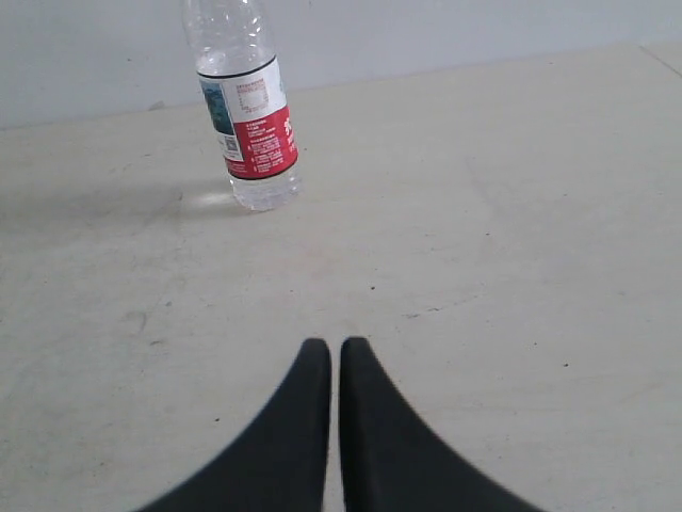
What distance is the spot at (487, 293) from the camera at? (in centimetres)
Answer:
34.6 centimetres.
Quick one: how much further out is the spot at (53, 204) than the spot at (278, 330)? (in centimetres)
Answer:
16.7 centimetres.
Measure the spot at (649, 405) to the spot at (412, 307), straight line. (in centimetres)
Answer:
13.8 centimetres.
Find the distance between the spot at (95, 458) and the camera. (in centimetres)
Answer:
28.7 centimetres.
